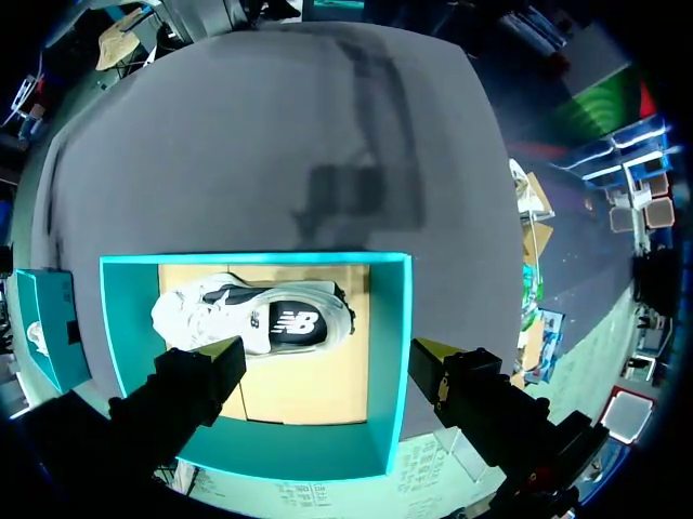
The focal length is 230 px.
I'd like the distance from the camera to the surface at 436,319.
35 centimetres or so.

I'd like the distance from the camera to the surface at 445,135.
36 centimetres or so.

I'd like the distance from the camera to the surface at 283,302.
28 centimetres or so.

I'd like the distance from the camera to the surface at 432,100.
36 centimetres or so.

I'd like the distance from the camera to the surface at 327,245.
34 centimetres or so.

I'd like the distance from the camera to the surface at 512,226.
37 centimetres or so.

